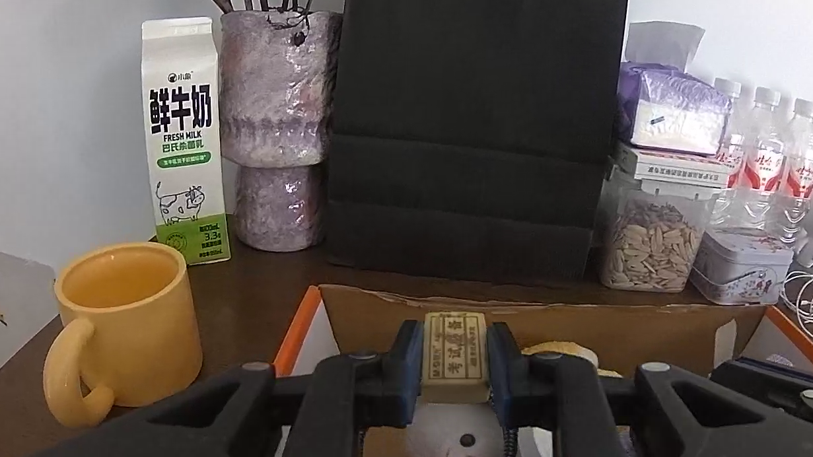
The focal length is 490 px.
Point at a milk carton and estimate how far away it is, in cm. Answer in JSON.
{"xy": [179, 62], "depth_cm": 37.0}
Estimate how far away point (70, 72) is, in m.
0.527
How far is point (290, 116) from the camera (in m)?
0.431
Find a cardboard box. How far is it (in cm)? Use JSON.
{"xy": [336, 318], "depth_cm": 30.2}
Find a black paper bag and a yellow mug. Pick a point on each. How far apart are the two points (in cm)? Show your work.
Black paper bag: at (479, 50), depth ≈ 42.0 cm
Yellow mug: at (127, 339), depth ≈ 23.5 cm
Offset across the image ≈ 30.4 cm
Depth offset = 42.0 − 23.5 = 18.5 cm
Total distance = √(offset across the image² + depth offset²) = √(30.4² + 18.5²) = 35.6 cm
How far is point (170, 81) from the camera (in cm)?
36.8
